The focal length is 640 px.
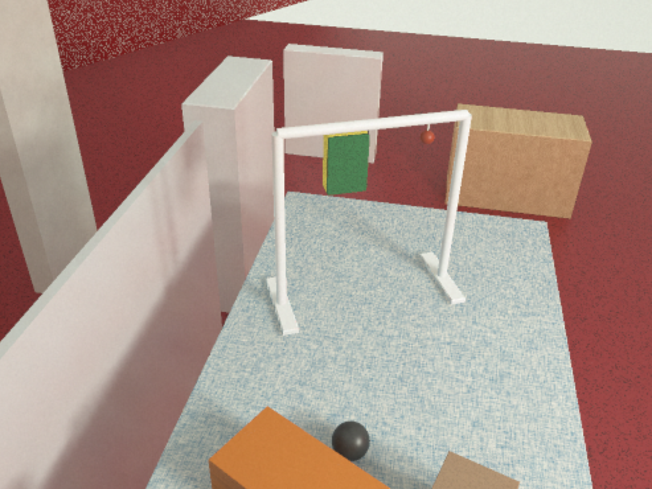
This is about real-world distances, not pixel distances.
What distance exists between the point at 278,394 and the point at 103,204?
1.944m

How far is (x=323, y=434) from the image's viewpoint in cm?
99.7

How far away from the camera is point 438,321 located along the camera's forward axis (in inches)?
47.60

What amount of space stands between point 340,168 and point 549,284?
0.529 m

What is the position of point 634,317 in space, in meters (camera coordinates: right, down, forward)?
(1.076, 0.255, 2.216)

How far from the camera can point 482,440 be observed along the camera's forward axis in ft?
3.254

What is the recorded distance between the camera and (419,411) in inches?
40.77

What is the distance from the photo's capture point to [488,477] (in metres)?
0.836

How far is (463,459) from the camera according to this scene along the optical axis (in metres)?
0.858

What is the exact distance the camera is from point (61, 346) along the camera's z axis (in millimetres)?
1047

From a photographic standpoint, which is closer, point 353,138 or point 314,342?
point 353,138

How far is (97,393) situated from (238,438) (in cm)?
41.5

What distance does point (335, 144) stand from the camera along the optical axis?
1062 mm

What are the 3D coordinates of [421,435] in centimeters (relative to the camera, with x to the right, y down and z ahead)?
(14.8, 29.6, 99.8)

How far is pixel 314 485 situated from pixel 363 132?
0.558 meters
